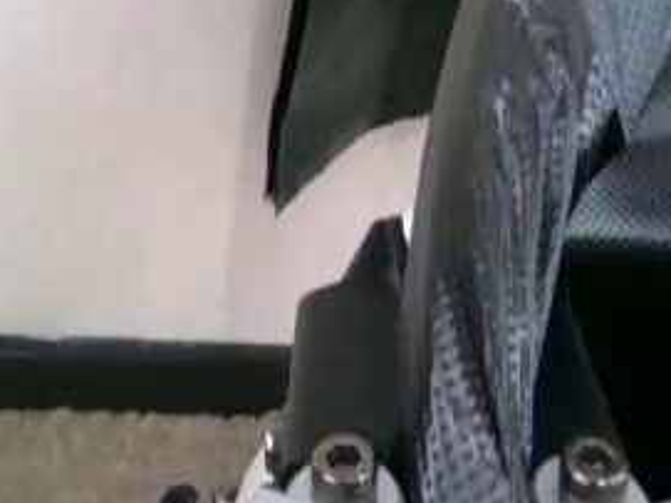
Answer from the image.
The spot at pixel [40, 209] is farther from the camera than the spot at pixel [402, 1] by 8 cm.
In this image, the spot at pixel [196, 45] is behind the spot at pixel [335, 63] by roughly 6 cm.
Measured point to point, the spot at pixel [167, 199] and the spot at pixel [253, 149] are 5 cm apart.
The depth at the spot at pixel [253, 149] is 45 cm.
Depth comparison of the spot at pixel [498, 33] and the spot at pixel [167, 199]: the farther is the spot at pixel [167, 199].
